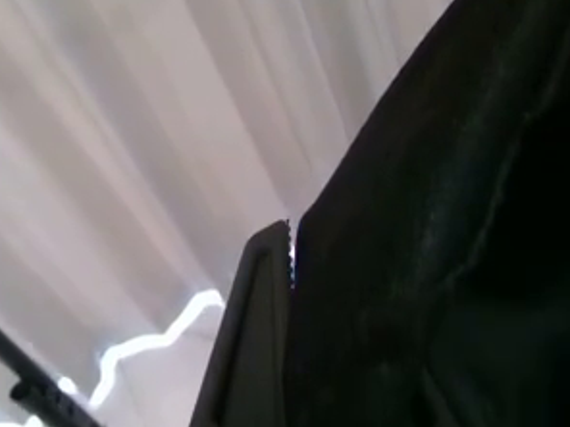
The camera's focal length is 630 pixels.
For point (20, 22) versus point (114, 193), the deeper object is point (114, 193).
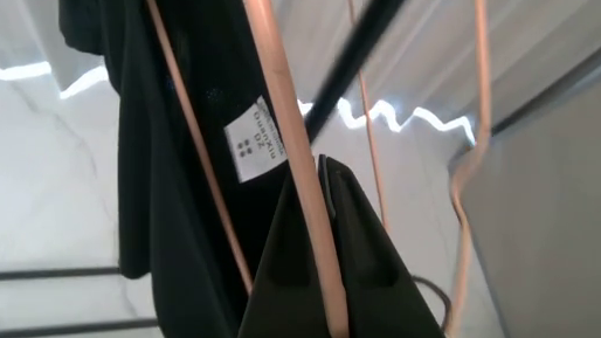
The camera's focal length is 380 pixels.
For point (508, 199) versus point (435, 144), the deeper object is point (435, 144).
